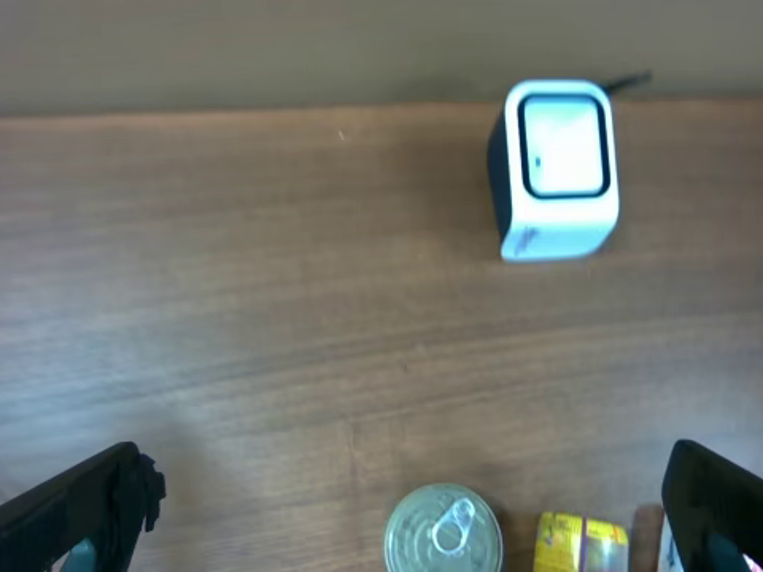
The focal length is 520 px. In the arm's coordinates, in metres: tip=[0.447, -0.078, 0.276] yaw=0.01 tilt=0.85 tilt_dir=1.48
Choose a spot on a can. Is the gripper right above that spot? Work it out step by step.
Can: pixel (444, 534)
Going straight down, the gripper lands at: (356, 490)
Offset right in the image: about 0.056 m
Offset up in the image: about -0.027 m
Image right, in the arm's axes = (cos(yaw), sin(yaw)) = (cos(0.01), sin(0.01)) = (1.000, 0.010)
Image up, in the arm's axes = (-sin(yaw), cos(yaw)) = (-0.010, 1.000)
Move = offset right * image right + offset up * image up = 0.056 * (1.000, 0.010) + (-0.027) * (-0.010, 1.000) = (0.056, -0.026) m
Target = tip + move = (0.447, -0.078) + (0.056, -0.026) = (0.503, -0.104) m
Distance to move = sqrt(0.056^2 + (-0.026)^2) = 0.062 m
Lined up (within 0.02 m)? 0.062 >= 0.02, so no
